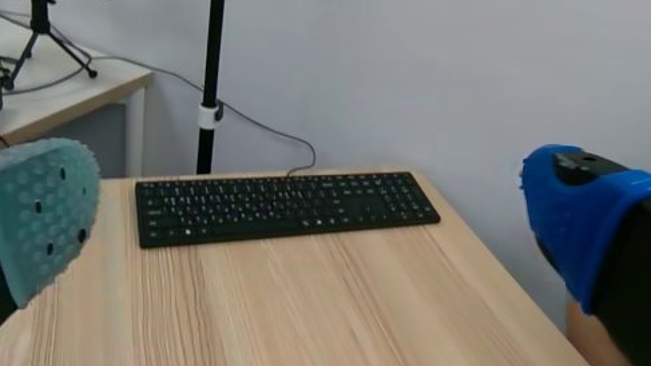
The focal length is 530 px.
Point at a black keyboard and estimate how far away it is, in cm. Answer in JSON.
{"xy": [181, 213], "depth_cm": 64.9}
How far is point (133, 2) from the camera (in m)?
0.937
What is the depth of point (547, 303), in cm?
88.7
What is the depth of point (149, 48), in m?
0.969
